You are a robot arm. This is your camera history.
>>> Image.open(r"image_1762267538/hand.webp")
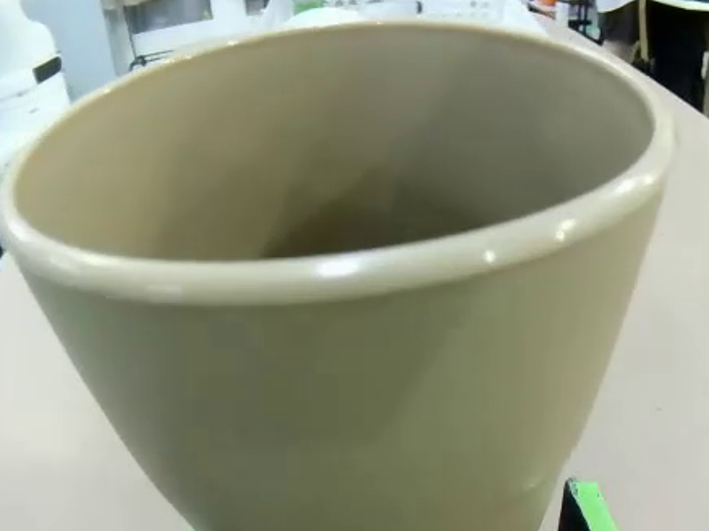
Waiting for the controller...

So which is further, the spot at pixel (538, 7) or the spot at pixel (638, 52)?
The spot at pixel (538, 7).
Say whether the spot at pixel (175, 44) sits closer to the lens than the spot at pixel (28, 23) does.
No.
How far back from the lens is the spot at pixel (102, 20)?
About 3.46 metres.
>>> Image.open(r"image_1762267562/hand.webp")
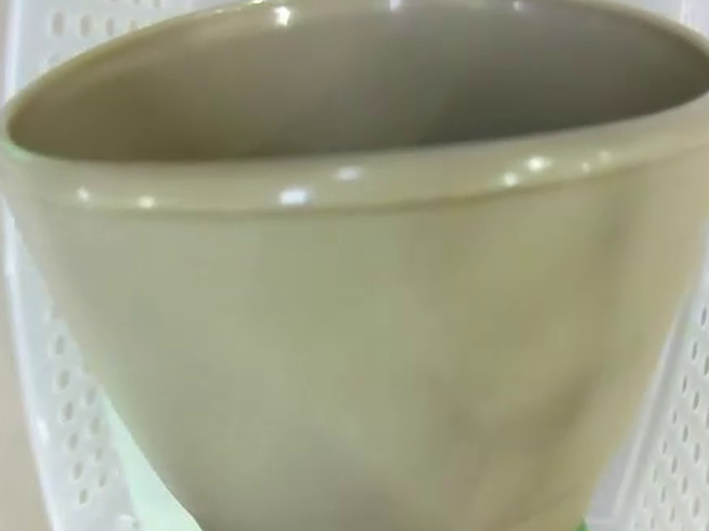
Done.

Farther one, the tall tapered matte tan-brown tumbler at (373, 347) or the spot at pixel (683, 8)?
The spot at pixel (683, 8).
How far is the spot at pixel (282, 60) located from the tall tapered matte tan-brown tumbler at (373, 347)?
About 0.08 metres.
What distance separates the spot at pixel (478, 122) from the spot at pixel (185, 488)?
About 0.08 metres.
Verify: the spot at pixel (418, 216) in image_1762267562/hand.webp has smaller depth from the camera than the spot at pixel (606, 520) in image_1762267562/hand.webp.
Yes.
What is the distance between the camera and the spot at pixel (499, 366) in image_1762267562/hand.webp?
About 0.05 metres.
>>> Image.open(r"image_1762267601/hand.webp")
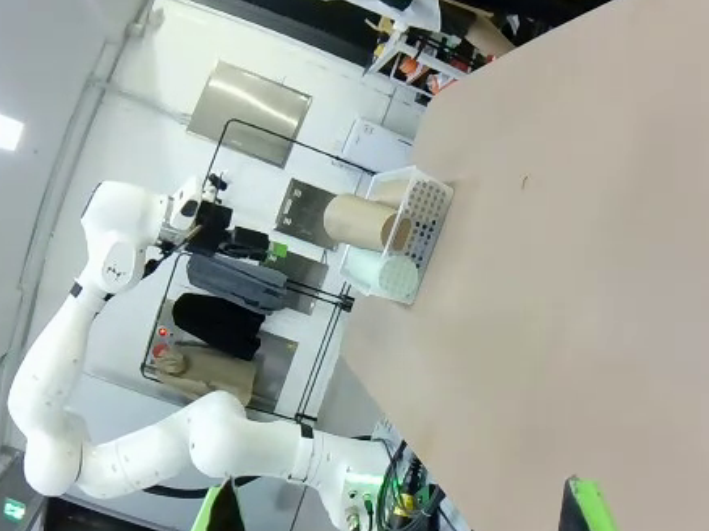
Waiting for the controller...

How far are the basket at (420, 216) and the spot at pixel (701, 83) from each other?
About 0.49 metres.
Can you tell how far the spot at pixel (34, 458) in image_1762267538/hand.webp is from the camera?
About 0.23 metres.
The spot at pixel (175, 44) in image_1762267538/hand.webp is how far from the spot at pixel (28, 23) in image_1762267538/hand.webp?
About 3.54 metres.
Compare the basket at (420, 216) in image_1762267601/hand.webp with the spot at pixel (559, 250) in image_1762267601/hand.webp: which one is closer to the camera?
The spot at pixel (559, 250) in image_1762267601/hand.webp.
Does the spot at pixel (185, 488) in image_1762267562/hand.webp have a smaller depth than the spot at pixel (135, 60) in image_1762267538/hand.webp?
Yes.
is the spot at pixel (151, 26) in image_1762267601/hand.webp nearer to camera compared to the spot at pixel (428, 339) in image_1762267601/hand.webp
No.
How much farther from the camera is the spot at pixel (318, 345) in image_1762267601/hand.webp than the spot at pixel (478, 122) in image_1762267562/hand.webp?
4.39 metres.
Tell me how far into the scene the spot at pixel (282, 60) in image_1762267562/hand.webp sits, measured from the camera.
About 0.11 metres.
